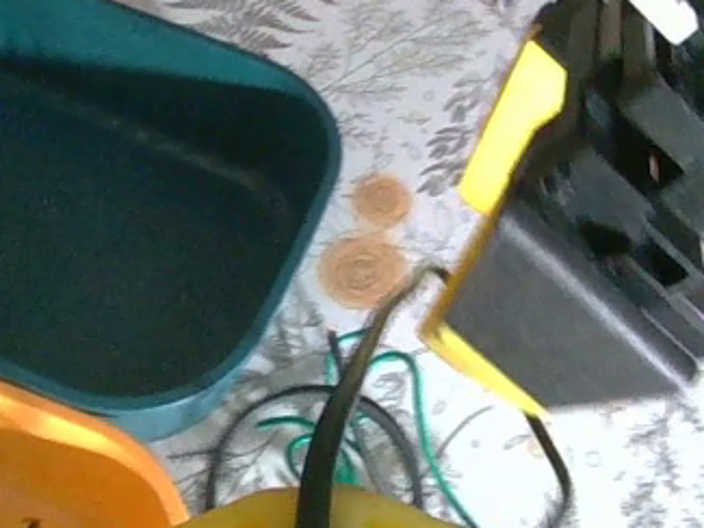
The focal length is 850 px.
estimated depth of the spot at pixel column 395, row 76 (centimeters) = 44.0
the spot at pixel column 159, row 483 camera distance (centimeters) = 24.8
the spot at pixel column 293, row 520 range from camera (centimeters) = 8.4
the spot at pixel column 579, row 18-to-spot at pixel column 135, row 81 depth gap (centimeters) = 14.5
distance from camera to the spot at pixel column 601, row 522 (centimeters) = 33.2
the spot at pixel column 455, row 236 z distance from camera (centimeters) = 39.1
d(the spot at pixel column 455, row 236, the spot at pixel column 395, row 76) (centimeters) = 10.1
